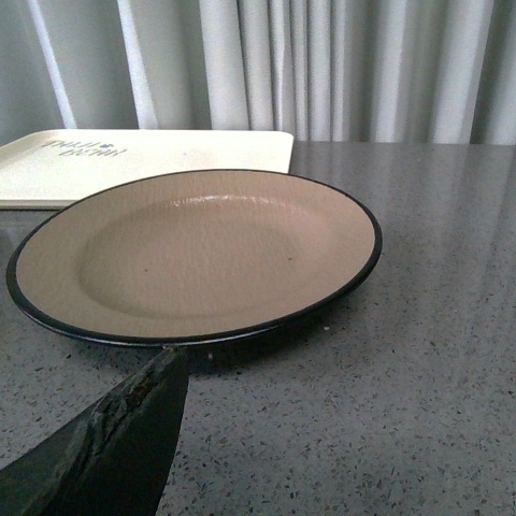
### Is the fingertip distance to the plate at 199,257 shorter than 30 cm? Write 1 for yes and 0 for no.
1

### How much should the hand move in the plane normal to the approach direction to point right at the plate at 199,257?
left by 9.3 cm / down by 8.0 cm

